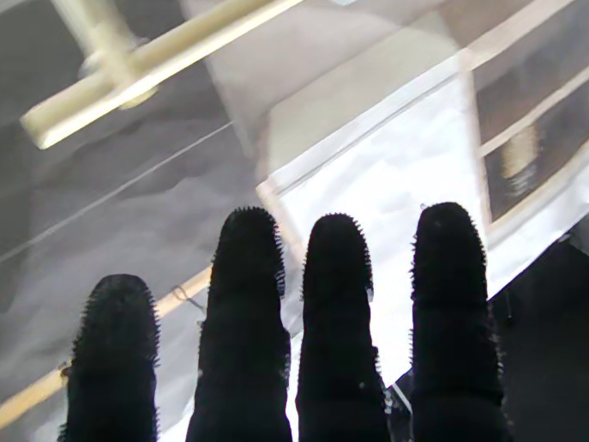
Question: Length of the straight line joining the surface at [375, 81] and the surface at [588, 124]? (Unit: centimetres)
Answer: around 49.1 centimetres

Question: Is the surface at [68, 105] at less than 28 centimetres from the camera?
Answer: yes

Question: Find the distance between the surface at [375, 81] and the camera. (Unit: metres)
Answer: around 0.560 metres

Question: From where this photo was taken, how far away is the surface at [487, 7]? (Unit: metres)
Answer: around 0.583 metres

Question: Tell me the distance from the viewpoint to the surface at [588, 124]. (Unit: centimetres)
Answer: around 79.3 centimetres

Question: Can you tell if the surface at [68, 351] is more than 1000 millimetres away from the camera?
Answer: no

